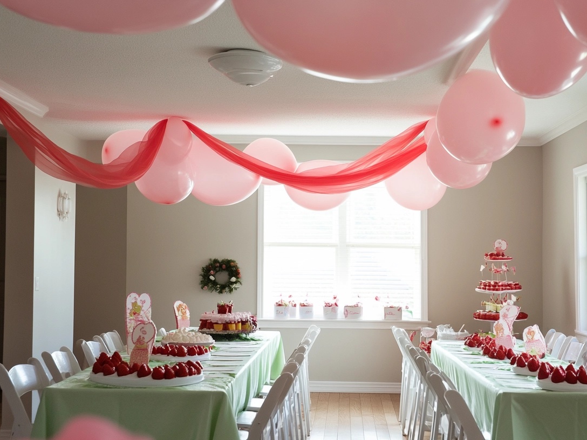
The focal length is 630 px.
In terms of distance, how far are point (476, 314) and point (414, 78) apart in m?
2.60

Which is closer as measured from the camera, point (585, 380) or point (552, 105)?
point (585, 380)

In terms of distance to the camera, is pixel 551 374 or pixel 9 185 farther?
pixel 9 185

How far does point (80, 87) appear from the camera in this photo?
4.85 metres

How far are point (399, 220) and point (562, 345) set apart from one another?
259cm

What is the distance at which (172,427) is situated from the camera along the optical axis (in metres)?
3.12

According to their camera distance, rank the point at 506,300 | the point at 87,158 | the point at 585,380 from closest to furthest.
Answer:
the point at 585,380
the point at 506,300
the point at 87,158

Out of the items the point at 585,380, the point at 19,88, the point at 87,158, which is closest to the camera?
the point at 585,380

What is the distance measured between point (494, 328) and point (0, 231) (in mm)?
5210

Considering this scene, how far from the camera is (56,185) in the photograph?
584cm

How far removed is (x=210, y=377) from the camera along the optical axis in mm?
3518

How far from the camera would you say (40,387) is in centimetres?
358

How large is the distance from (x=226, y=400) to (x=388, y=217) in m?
4.14

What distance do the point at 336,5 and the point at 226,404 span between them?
2608 mm

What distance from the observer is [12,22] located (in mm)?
3544

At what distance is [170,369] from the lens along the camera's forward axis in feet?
10.8

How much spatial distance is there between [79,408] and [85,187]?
476 centimetres

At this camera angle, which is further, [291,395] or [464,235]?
[464,235]

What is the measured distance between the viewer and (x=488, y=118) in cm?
305

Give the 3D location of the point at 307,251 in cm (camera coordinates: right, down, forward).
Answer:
(16, 34, 700)

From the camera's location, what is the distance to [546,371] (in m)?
3.19

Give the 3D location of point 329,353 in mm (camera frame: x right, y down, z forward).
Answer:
(393, 1435, 6786)

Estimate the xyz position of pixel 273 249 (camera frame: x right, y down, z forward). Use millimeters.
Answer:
(-214, 324, 7000)
